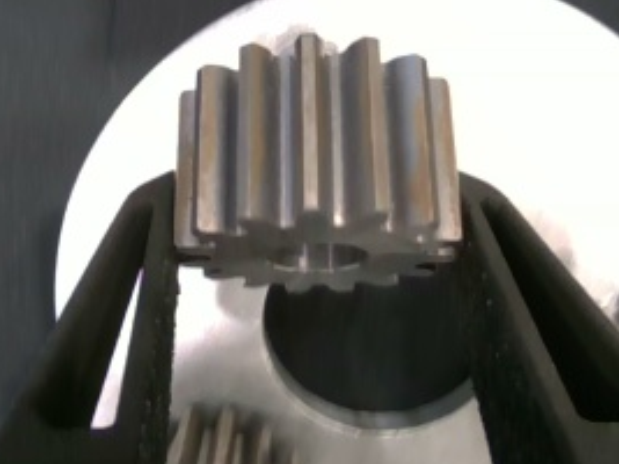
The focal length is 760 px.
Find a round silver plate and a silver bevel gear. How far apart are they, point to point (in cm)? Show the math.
Round silver plate: at (578, 128), depth: about 13.4 cm
Silver bevel gear: at (318, 193), depth: about 9.9 cm
Offset across the image: about 5.2 cm
Depth offset = 13.4 - 9.9 = 3.5 cm
Straight-line distance = sqrt(offset across the image^2 + depth offset^2) = sqrt(5.2^2 + 3.5^2) = 6.3 cm
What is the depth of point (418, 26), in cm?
13.5
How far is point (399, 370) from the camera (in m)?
0.163
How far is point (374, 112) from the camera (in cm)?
10.3
